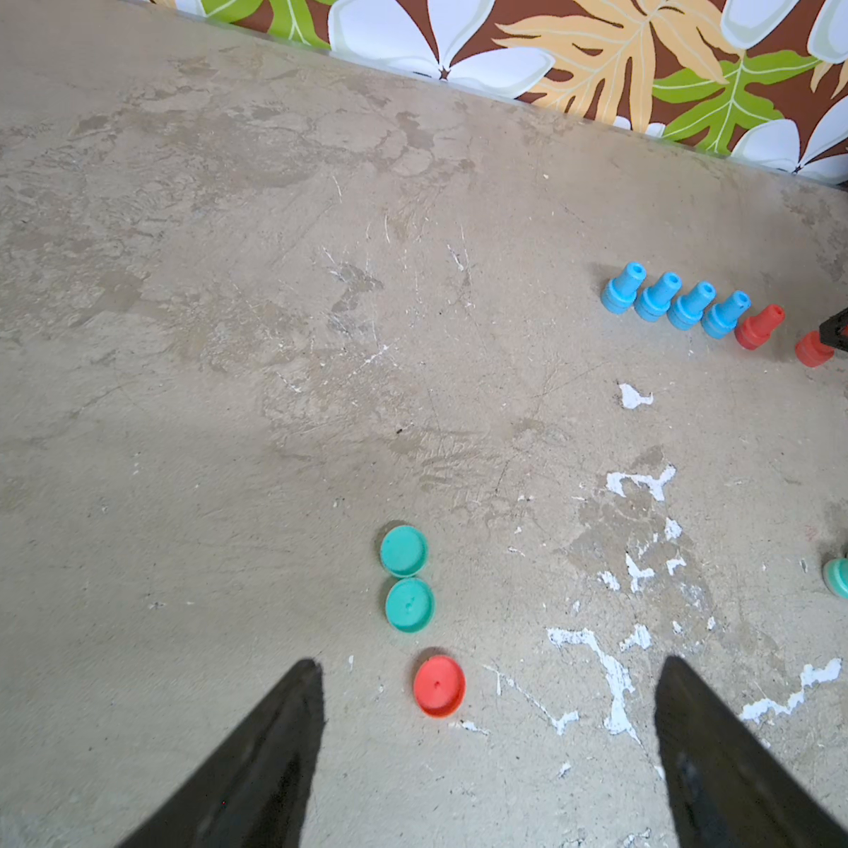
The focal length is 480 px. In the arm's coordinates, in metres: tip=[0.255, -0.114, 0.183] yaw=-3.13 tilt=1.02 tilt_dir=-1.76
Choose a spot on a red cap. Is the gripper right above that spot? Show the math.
Red cap: at (439, 684)
Spot straight below the gripper: (389, 700)
Offset right in the image ≈ 0.025 m
Offset up in the image ≈ 0.007 m
Image right, in the arm's axes = (cos(yaw), sin(yaw)) = (cos(-3.13), sin(-3.13)) = (-1.000, -0.012)
Image up, in the arm's axes = (-sin(yaw), cos(yaw)) = (0.012, -1.000)
Move = offset right × image right + offset up × image up = 0.025 × (-1.000, -0.012) + 0.007 × (0.012, -1.000) = (-0.025, -0.007) m
Goal = tip + move = (0.255, -0.114) + (-0.025, -0.007) = (0.230, -0.121) m
Distance to move = √((-0.025)² + (-0.007)²) = 0.026 m
Lined up (within 0.02 m)? 0.026 ≥ 0.02, so no
